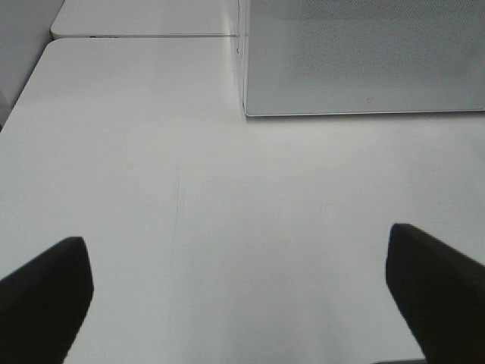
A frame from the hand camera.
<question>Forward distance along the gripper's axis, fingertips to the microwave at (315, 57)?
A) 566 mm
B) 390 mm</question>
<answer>B</answer>
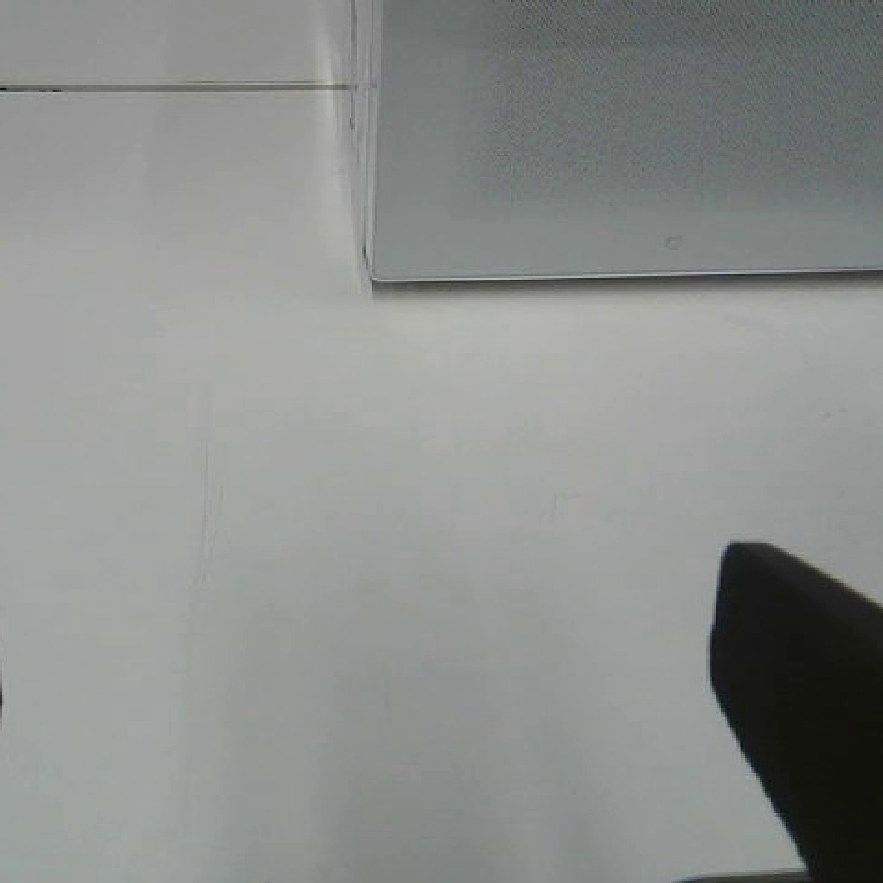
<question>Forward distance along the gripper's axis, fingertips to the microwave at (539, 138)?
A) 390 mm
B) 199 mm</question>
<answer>A</answer>
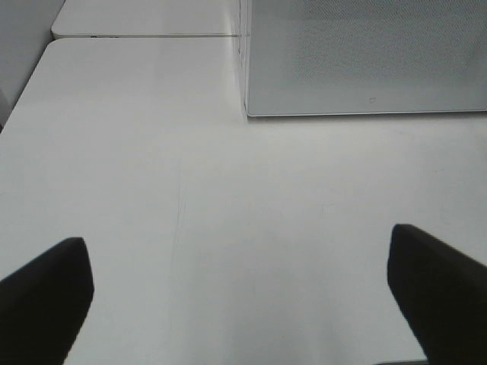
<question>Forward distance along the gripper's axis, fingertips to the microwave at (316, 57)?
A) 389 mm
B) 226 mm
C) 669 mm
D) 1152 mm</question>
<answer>A</answer>
